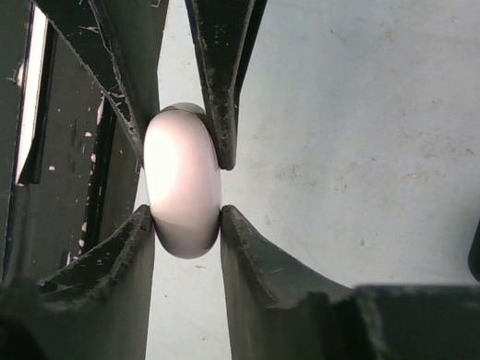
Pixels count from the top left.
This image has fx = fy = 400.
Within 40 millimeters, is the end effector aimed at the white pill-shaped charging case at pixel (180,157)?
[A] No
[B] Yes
B

